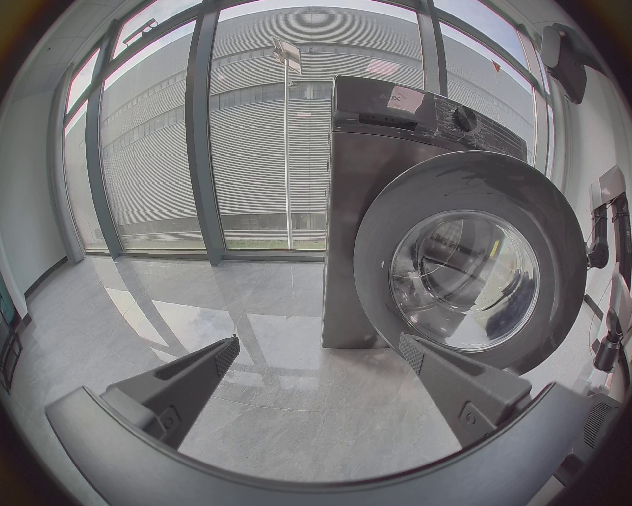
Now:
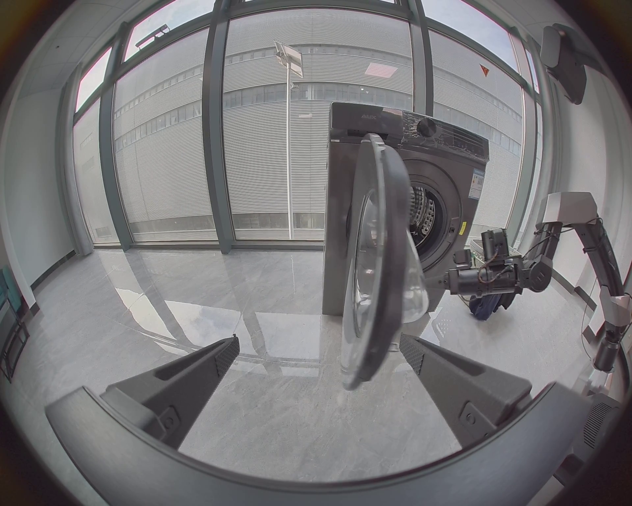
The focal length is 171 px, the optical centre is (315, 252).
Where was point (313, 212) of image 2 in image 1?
[312, 219]
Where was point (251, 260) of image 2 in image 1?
[243, 273]
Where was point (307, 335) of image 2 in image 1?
[305, 373]
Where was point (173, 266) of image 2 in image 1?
[160, 278]
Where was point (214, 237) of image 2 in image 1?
[203, 246]
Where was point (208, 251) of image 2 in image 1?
[196, 262]
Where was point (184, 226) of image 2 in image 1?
[172, 234]
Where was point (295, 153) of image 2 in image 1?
[293, 153]
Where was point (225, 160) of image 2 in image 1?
[216, 163]
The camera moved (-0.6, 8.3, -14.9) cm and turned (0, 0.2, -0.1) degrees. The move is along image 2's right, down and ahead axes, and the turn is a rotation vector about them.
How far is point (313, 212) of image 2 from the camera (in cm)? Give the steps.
In image 1: (312, 219)
Lens distortion: small
With the camera's turn undone = (312, 219) rotated by (0, -0.2, 0.1) degrees = (311, 219)
Parallax in y = 219 - 212 = 7 px, too small to triangulate
Depth by eye ≈ 131.1 cm
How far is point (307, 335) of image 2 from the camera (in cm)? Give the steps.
In image 1: (305, 373)
Lens distortion: too large to triangulate
Depth by eye ≈ 69.3 cm
